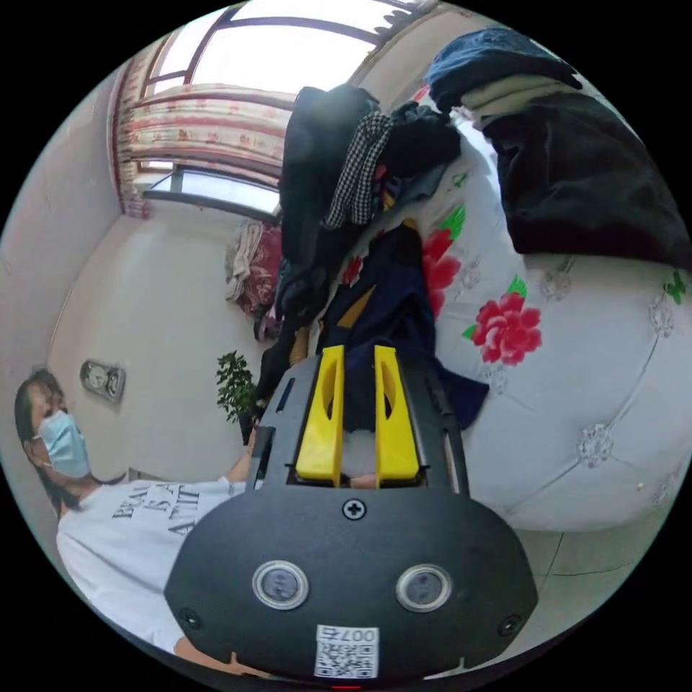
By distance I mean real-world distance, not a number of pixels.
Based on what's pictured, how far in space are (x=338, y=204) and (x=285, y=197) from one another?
0.14 metres

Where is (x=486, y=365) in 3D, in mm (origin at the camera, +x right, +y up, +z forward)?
(149, -12, 186)

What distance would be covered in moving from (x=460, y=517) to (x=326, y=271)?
888mm

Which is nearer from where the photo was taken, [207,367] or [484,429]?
[484,429]

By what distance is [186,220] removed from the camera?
4.297 feet

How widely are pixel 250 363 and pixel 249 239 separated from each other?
3.128 feet

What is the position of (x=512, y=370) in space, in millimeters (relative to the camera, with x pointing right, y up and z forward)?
(161, -16, 159)

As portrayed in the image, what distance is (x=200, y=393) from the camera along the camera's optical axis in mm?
1205

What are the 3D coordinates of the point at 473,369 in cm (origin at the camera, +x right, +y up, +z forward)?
(14.1, -1.8, 20.0)

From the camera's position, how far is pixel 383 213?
529 mm

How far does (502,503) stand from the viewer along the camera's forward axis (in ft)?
0.41

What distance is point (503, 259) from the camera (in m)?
0.18

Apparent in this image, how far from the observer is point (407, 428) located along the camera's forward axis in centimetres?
7.2

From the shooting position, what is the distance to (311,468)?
2.38 inches

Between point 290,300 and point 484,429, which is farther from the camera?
point 290,300

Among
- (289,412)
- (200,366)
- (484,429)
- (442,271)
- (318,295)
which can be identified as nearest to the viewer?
(289,412)

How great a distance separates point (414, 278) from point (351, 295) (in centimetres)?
28.9

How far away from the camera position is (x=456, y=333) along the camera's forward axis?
9.19 inches

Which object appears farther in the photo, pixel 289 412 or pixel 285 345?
pixel 285 345

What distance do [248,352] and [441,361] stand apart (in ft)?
5.02

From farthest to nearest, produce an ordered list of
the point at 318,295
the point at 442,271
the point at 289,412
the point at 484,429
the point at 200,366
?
the point at 200,366
the point at 318,295
the point at 442,271
the point at 484,429
the point at 289,412

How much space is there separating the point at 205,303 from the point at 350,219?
146.6cm

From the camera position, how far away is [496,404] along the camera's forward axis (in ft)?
0.54
